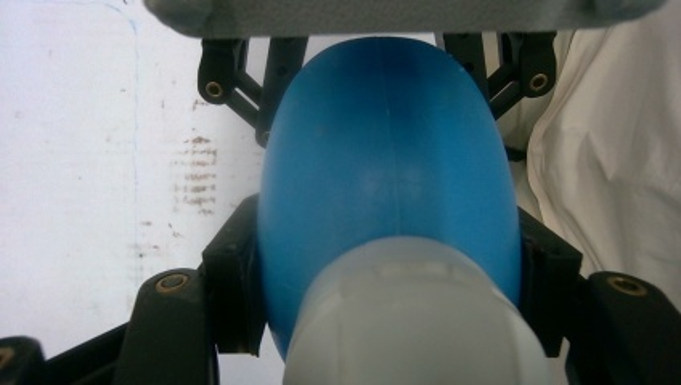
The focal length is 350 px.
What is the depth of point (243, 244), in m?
0.077
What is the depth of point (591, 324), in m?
0.064
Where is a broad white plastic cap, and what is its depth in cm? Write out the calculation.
Pixel: (410, 321)
Opposite edges: (301, 311), (516, 311)
Span in the image = 516 − 301 = 215 px
Physical span ≈ 3.4 cm
Distance from the camera = focal length × physical span / span in the image = 350 × 3.4 / 215 = 5.5 cm
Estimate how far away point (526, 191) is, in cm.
44.5
